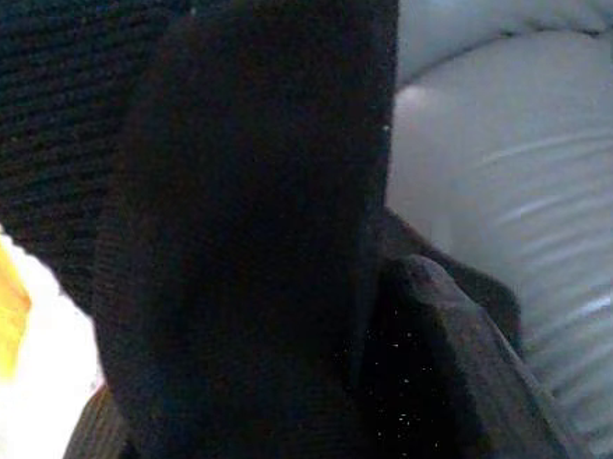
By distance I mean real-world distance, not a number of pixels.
point x=462, y=70 ↔ point x=601, y=38 distance:
0.147 m.
point x=335, y=338 camera range:
0.063 m.
lens-to-point x=601, y=38 distance:
0.598 m.
point x=462, y=70 observed depth:
0.573 m.
camera depth of point x=305, y=251:
0.061 m.
point x=305, y=251 → point x=559, y=257 length:
0.431 m.
